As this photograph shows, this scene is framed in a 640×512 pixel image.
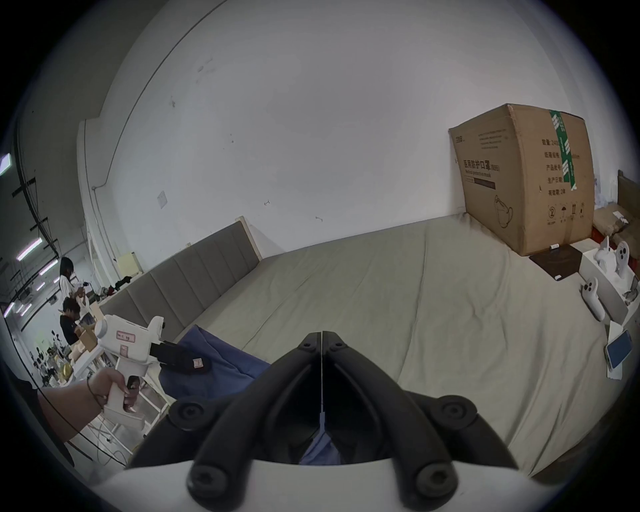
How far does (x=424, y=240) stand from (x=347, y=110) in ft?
2.757

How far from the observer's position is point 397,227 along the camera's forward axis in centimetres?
105.7

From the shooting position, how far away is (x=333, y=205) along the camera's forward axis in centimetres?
116.9

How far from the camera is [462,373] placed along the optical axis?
0.239 m

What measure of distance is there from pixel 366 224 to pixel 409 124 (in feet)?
2.196

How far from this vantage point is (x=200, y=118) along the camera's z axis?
3.634ft

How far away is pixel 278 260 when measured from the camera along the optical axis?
128.3 cm

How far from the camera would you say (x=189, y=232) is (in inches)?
66.59

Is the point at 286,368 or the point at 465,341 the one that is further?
the point at 465,341

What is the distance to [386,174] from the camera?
39.05 inches

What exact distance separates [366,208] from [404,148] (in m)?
0.434

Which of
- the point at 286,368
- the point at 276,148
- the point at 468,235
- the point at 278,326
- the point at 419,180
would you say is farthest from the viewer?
the point at 276,148

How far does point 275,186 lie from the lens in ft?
4.023

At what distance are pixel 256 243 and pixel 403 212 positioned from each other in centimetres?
112.2

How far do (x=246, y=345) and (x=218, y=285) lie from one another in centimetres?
66.5

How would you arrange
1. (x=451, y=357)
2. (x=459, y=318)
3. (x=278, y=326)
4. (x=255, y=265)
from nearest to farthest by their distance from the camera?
(x=451, y=357) < (x=459, y=318) < (x=278, y=326) < (x=255, y=265)

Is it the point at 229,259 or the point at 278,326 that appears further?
the point at 229,259

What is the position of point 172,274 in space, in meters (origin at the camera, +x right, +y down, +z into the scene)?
(-0.782, 0.098, 0.808)

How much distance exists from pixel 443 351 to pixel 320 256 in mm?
822

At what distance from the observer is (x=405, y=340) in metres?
0.372

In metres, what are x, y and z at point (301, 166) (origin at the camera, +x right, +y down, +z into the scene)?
(-0.117, -0.569, 1.115)

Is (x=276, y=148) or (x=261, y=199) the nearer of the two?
(x=276, y=148)

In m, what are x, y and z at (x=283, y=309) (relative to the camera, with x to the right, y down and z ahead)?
(-0.134, 0.197, 0.679)
